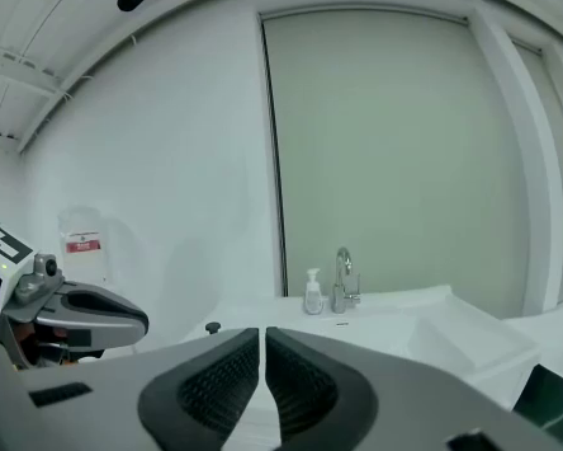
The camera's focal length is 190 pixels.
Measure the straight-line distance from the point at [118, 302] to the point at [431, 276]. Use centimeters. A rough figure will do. ~117 centimeters
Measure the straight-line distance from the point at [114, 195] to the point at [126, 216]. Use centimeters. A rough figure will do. ~19 centimeters
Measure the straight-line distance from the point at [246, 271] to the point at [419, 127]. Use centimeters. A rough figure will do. ~111 centimeters
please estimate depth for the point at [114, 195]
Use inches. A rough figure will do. ~37 inches
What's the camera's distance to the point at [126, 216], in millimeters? ~925 millimeters
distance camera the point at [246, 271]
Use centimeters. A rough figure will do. ~81 centimeters
